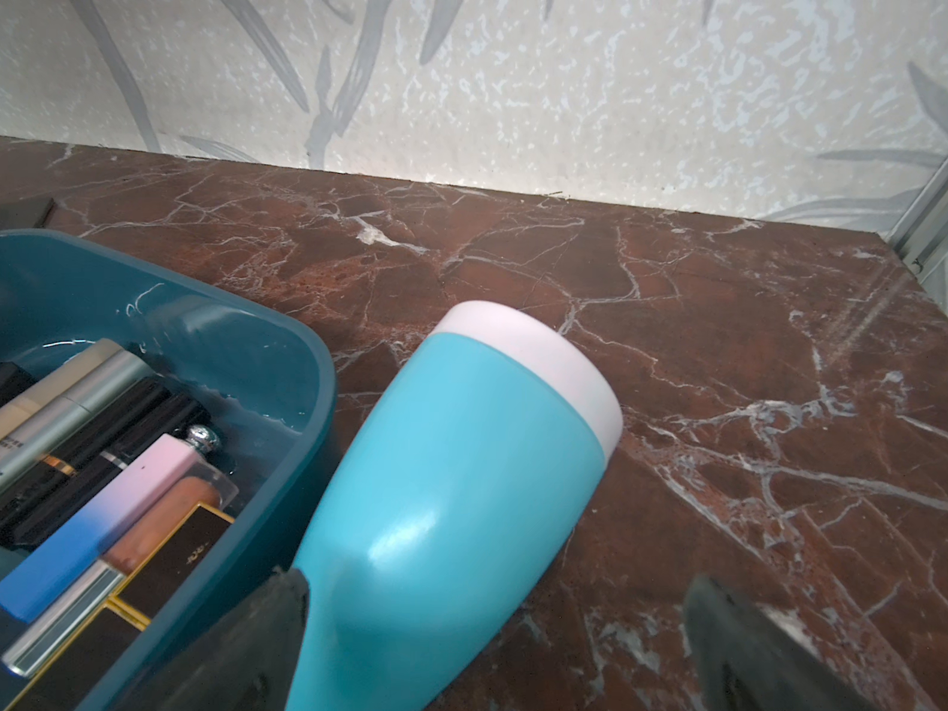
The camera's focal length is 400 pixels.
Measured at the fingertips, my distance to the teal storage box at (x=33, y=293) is 301 mm.
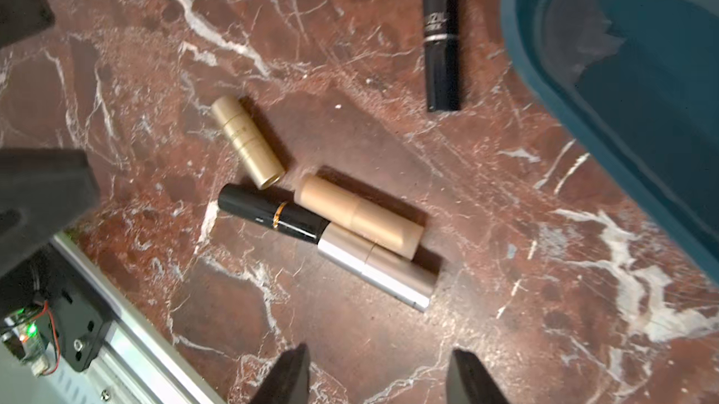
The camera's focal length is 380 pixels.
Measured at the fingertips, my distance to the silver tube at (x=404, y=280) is 129 mm.
